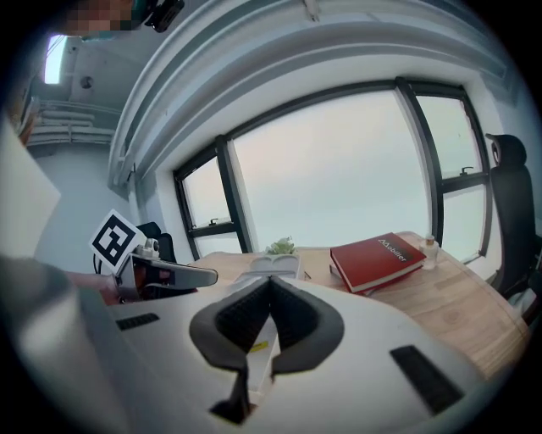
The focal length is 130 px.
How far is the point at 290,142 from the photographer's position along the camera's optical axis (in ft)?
3.018

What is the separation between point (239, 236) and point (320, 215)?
2.386 ft

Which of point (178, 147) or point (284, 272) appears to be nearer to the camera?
point (284, 272)

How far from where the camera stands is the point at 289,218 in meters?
1.046

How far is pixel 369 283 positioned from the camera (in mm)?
236

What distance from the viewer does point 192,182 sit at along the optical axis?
4.517ft

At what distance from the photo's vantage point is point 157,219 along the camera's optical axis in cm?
133.1

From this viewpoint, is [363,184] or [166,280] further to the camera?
[363,184]

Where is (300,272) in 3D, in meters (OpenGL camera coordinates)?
(0.088, -0.175, -0.371)

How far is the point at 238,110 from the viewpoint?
2.570ft

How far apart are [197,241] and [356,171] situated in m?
1.863

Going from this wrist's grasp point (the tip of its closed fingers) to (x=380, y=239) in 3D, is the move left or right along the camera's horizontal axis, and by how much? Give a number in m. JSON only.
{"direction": "right", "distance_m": 0.372}

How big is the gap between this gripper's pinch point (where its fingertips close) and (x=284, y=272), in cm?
28.5

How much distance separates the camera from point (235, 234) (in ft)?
4.036

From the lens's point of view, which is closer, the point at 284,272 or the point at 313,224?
the point at 284,272

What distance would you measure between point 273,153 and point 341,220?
29.86 inches

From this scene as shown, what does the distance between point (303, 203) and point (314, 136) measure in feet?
1.713

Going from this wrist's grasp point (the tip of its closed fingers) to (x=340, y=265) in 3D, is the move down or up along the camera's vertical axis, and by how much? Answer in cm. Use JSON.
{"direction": "down", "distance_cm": 8.4}

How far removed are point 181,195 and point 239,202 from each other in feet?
3.011

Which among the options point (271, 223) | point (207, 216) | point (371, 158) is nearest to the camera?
point (371, 158)

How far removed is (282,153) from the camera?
3.145 feet

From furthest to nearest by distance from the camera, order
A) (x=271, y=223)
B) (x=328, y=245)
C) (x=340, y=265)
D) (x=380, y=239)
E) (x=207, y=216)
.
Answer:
1. (x=207, y=216)
2. (x=271, y=223)
3. (x=328, y=245)
4. (x=380, y=239)
5. (x=340, y=265)

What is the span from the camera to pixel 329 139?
0.808 metres

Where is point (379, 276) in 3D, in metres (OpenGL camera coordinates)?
(0.257, -0.144, -0.232)

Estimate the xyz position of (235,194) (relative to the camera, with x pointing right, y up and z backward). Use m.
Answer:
(-0.327, 0.192, -1.109)

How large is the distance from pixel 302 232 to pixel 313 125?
0.854 metres

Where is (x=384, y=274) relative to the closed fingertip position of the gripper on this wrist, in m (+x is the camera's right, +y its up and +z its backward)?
(0.278, -0.088, -0.127)
